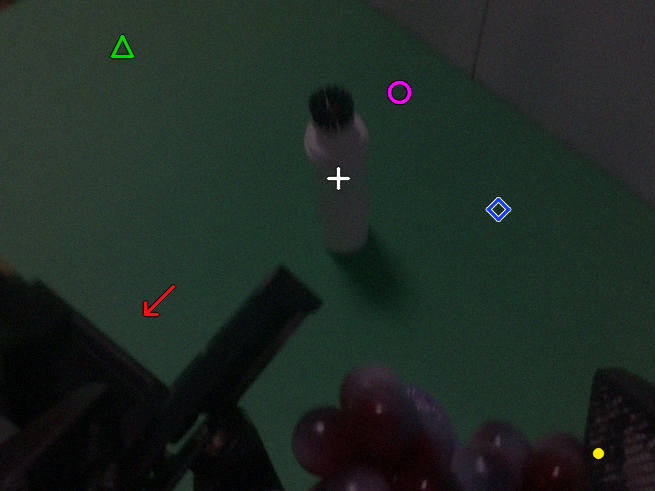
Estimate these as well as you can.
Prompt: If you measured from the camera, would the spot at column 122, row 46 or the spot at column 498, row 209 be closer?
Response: the spot at column 498, row 209

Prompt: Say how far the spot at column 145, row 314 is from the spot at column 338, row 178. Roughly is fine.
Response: 18 centimeters

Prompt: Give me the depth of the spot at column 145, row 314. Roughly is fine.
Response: 45 centimeters

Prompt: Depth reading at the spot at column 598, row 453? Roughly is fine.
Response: 11 centimeters

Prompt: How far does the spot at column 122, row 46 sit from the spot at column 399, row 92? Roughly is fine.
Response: 26 centimeters

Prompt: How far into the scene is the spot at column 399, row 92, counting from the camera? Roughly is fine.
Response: 55 centimeters

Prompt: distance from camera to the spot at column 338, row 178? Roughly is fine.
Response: 39 centimeters

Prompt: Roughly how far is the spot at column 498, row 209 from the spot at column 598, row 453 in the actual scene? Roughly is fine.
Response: 39 centimeters

